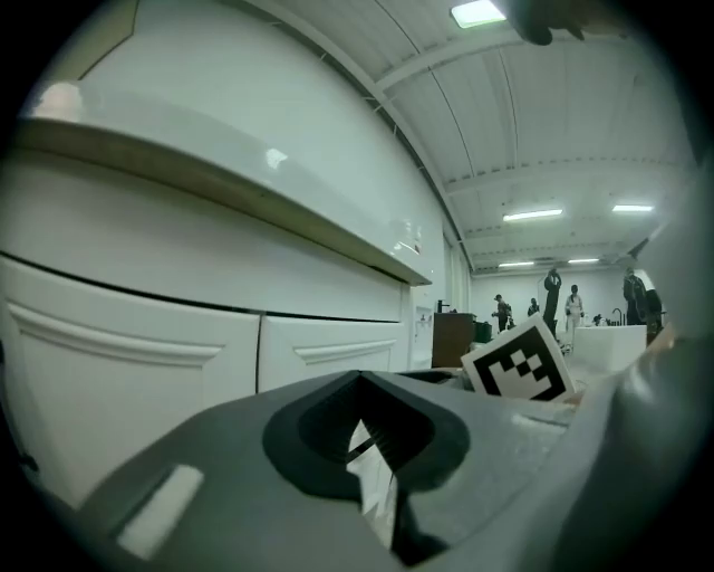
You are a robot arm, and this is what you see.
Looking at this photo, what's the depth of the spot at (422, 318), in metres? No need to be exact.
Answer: roughly 0.91 metres
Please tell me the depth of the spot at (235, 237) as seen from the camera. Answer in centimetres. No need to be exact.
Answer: roughly 14 centimetres
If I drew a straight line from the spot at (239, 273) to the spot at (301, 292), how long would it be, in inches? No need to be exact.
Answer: roughly 3 inches
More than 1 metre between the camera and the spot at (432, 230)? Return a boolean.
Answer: true
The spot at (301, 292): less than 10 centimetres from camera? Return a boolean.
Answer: false
